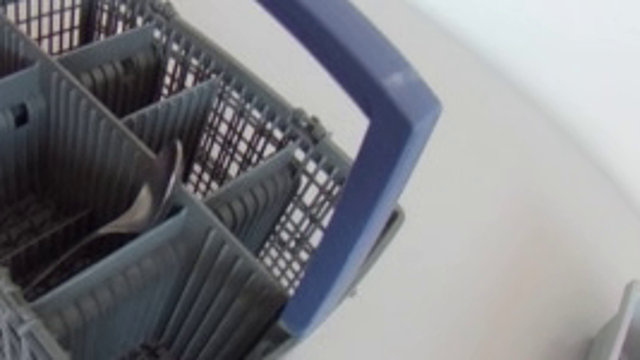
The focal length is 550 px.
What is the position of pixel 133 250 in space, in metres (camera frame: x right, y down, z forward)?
(-0.065, 0.024, 0.180)

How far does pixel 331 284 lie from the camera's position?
154mm

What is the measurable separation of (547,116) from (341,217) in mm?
595

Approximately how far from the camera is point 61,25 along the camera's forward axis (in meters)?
0.275

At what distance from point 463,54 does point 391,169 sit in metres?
0.571

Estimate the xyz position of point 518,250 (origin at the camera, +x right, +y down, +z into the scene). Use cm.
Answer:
(17.7, 5.4, 45.2)

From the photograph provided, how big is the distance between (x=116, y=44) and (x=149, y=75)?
1.13 inches

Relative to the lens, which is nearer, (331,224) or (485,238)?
(331,224)

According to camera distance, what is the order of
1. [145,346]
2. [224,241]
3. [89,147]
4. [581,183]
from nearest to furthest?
[224,241] → [89,147] → [145,346] → [581,183]

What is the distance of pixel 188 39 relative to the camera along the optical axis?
25.8cm

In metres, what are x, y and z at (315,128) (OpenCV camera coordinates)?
(-0.002, -0.023, 0.242)

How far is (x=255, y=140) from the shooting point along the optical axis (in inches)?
10.20

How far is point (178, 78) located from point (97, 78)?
42 mm

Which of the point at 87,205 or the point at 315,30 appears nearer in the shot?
the point at 315,30

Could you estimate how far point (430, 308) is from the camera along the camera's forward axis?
369 millimetres

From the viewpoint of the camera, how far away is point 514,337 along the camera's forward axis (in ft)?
1.270

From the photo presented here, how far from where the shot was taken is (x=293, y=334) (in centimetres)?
17.3

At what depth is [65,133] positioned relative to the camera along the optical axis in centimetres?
22.8

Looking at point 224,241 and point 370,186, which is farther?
point 224,241

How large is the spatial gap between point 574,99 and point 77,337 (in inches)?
25.08

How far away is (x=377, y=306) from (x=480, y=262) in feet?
0.383

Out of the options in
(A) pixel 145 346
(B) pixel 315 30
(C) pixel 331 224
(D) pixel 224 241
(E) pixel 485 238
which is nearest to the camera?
(B) pixel 315 30

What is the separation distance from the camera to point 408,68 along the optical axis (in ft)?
0.411
